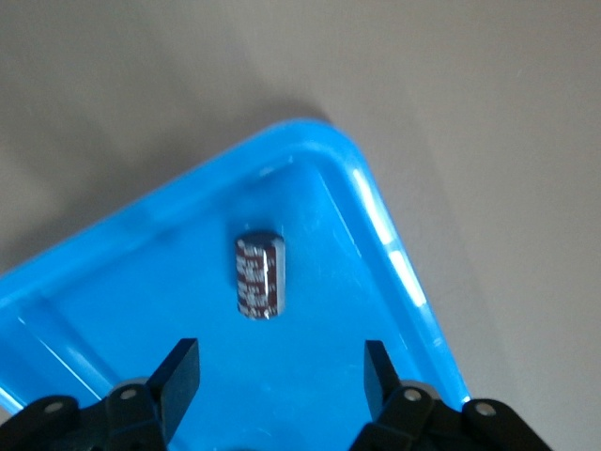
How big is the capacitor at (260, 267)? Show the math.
Actual size ≈ 5.3 cm
Endpoints: (260, 230), (260, 318)
Size in the image = 318 - 230 = 88 px
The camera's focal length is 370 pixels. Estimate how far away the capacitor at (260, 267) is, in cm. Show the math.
Depth = focal length × actual size / size in the image = 370 × 5.3 / 88 = 22.3 cm
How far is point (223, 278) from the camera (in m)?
0.237
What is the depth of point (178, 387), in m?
0.132
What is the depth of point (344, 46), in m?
0.196
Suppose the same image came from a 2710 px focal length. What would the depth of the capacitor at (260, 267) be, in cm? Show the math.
Depth = focal length × actual size / size in the image = 2710 × 5.3 / 88 = 163.2 cm
